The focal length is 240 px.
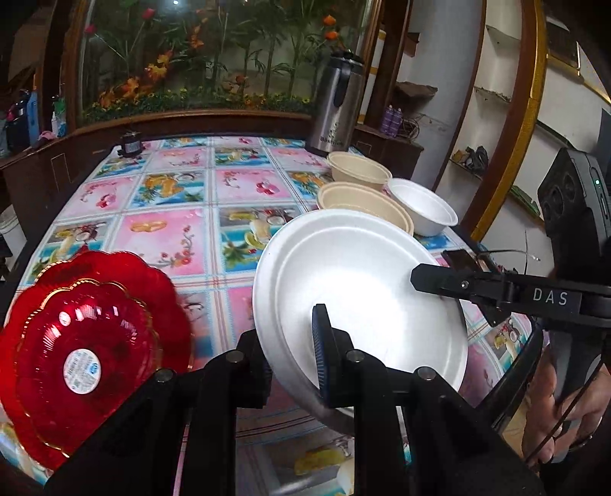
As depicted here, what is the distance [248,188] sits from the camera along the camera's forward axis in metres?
0.39

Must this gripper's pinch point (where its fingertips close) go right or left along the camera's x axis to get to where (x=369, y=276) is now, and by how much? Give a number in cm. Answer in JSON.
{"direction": "right", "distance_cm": 5.3}

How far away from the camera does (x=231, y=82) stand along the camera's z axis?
3.484 feet

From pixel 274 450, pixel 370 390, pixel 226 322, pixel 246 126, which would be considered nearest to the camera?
pixel 370 390

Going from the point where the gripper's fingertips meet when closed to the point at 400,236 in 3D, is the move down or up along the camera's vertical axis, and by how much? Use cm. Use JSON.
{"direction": "up", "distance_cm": 4.4}

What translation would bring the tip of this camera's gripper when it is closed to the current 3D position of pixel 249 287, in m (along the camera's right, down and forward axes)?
(-0.045, 0.003, 0.103)

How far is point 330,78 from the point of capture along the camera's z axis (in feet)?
1.57

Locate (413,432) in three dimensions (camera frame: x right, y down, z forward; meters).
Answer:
(0.036, 0.055, 0.048)

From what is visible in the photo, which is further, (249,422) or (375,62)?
(375,62)

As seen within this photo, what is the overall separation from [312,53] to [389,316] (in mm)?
1568

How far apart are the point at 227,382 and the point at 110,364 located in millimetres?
155

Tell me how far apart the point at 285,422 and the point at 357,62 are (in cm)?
69.0

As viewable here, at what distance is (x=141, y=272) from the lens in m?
0.17

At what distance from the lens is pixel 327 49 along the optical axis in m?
1.07

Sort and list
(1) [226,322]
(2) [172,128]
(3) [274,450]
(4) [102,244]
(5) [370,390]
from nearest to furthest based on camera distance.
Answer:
(5) [370,390] < (3) [274,450] < (1) [226,322] < (4) [102,244] < (2) [172,128]

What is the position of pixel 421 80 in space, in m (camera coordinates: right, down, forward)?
(1.003, -1.330, 1.280)

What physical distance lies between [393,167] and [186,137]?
4.731 feet

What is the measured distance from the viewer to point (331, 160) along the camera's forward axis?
0.47 metres

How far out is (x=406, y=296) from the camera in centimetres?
14.9

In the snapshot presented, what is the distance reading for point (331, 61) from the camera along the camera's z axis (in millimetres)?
458

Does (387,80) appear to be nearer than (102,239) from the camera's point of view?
No

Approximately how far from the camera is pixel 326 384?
70mm

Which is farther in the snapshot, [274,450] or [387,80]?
[387,80]

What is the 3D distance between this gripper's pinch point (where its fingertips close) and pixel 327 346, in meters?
0.05

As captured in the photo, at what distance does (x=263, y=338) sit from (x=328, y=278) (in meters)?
0.07

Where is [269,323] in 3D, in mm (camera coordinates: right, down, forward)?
(-10, 28, 88)

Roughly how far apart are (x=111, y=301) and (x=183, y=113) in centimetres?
123.4
